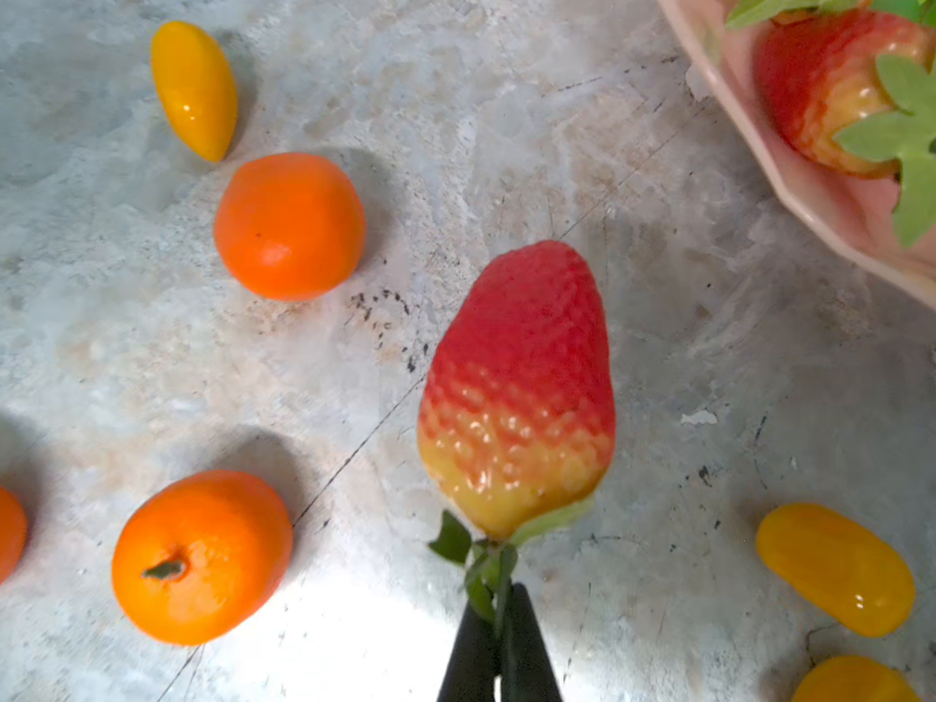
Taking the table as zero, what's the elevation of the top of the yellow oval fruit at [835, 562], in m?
It reaches 0.020 m.

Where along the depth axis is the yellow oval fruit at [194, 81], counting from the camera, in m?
It's roughly 0.142 m from the lens.

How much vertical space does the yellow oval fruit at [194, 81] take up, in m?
Its top is 0.021 m up.

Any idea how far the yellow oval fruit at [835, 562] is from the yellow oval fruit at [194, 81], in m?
Approximately 0.230 m.

